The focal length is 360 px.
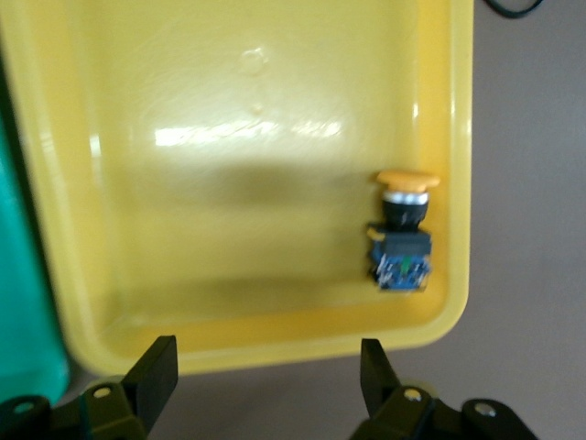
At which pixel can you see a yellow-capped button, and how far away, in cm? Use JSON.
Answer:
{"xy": [401, 230], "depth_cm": 23.4}

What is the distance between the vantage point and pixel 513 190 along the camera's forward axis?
26.1cm

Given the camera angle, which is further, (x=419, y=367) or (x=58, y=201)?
(x=419, y=367)

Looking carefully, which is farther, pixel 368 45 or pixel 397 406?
pixel 368 45

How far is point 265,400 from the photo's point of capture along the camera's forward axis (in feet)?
0.896

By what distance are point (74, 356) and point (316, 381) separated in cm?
17.8

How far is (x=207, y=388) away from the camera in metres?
0.267

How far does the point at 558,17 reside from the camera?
242 mm

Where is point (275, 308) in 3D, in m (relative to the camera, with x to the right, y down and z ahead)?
(-0.015, 0.064, 0.259)

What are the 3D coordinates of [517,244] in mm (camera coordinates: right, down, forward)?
(170, 17, 269)

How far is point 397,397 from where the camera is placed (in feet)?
0.352

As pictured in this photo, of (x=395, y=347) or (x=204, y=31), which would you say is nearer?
(x=204, y=31)

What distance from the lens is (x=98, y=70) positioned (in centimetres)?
22.0

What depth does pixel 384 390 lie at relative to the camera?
0.115m

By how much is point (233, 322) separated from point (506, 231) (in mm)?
215

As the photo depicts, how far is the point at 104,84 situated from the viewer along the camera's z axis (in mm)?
222

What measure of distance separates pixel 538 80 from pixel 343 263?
18.9 cm

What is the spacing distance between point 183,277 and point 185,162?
0.261ft
